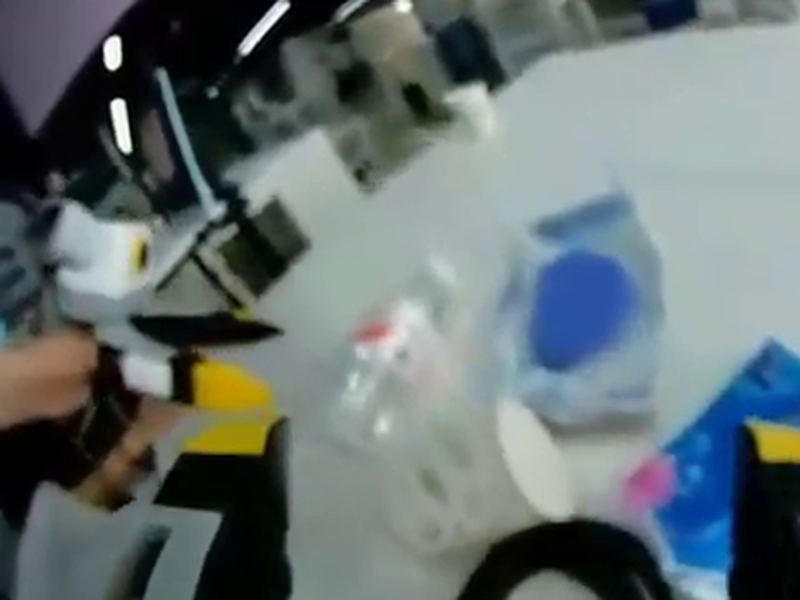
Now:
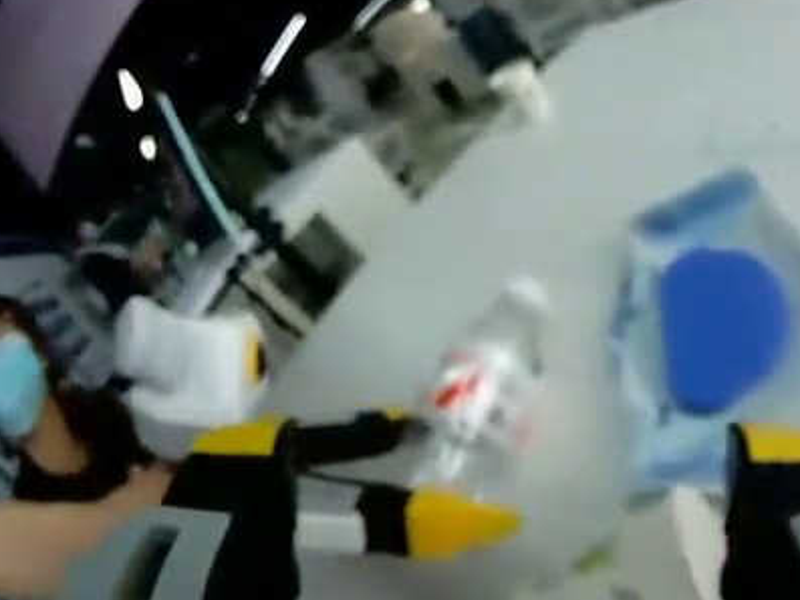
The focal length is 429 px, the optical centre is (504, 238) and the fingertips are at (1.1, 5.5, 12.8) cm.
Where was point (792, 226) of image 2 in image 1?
[651, 239]
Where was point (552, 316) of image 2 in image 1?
[458, 292]
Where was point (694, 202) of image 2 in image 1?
[581, 215]
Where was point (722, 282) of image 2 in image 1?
[587, 277]
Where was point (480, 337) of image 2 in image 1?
[397, 297]
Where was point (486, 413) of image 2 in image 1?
[394, 353]
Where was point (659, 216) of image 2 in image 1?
[553, 224]
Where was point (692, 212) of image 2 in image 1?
[579, 223]
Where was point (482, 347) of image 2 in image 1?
[397, 304]
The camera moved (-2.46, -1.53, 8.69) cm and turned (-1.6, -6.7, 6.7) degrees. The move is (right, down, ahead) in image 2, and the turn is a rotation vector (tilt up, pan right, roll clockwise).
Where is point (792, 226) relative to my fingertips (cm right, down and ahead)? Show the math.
Same point in image 1: (651, 239)
Lens distortion: too large to triangulate
Depth by eye ~ 21.6 cm
Right of the camera ~ 17.3 cm
Down from the camera ~ -0.7 cm
Offset = (right, down, depth) - fingertips = (17.3, -0.7, 21.6) - (1.1, 5.5, 12.8) = (16.2, -6.2, 8.8) cm
Between the fingers? no
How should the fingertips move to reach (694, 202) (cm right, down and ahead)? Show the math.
Same point in image 1: (581, 215)
Lens distortion: too large to triangulate
Depth by eye ~ 27.9 cm
Right of the camera ~ 13.2 cm
Down from the camera ~ -2.5 cm
Offset = (right, down, depth) - fingertips = (13.2, -2.5, 27.9) - (1.1, 5.5, 12.8) = (12.1, -8.0, 15.1) cm
Between the fingers? no
